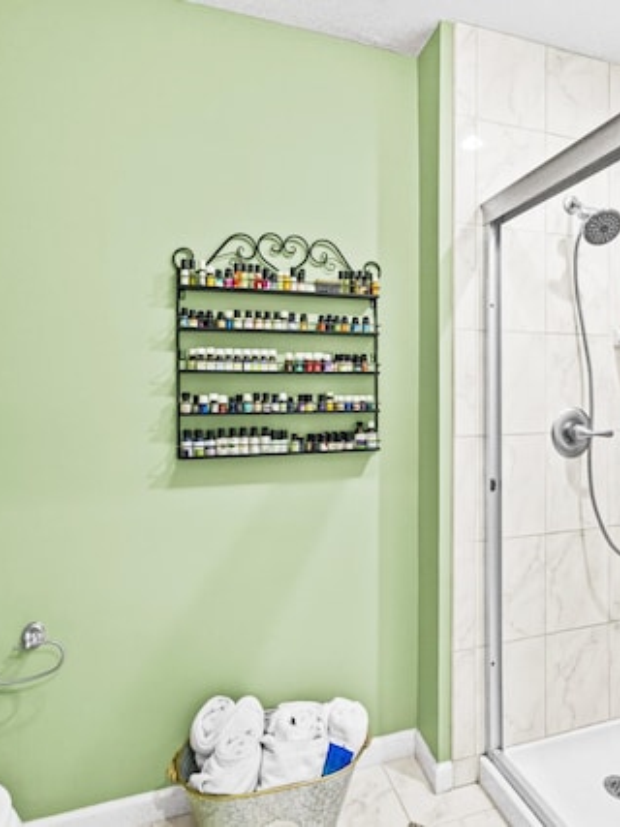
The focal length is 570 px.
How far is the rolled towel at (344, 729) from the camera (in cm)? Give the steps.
Edges: (351, 699), (352, 753)
True size ≈ 15.6 cm
Size in the image = √((352 − 351)² + (753 − 699)²) = 54 px
Depth = focal length × true size / size in the image = 570 × 15.6 / 54 = 164.7 cm
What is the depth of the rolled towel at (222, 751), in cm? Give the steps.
Edges: (222, 696), (222, 795)
True size ≈ 26.1 cm
Size in the image = 795 − 696 = 99 px
Depth = focal length × true size / size in the image = 570 × 26.1 / 99 = 150.3 cm
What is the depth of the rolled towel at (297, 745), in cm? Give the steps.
Edges: (292, 701), (292, 784)
True size ≈ 22.6 cm
Size in the image = 784 − 701 = 83 px
Depth = focal length × true size / size in the image = 570 × 22.6 / 83 = 155.2 cm
